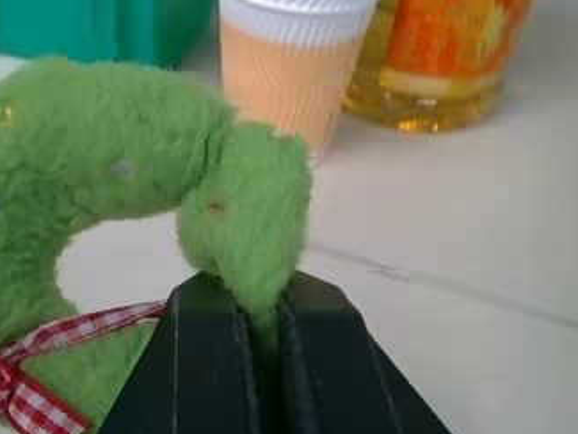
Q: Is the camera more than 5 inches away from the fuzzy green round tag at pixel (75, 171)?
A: no
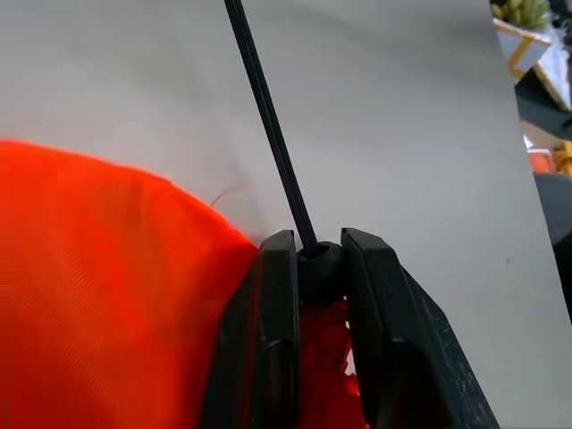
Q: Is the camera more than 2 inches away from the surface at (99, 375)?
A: yes
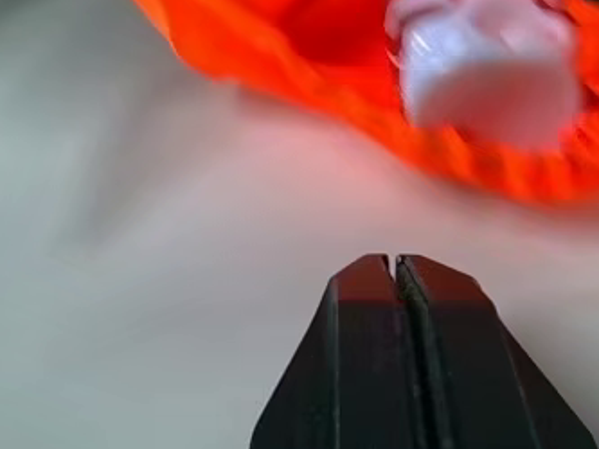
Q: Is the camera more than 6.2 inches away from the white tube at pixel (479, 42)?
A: no
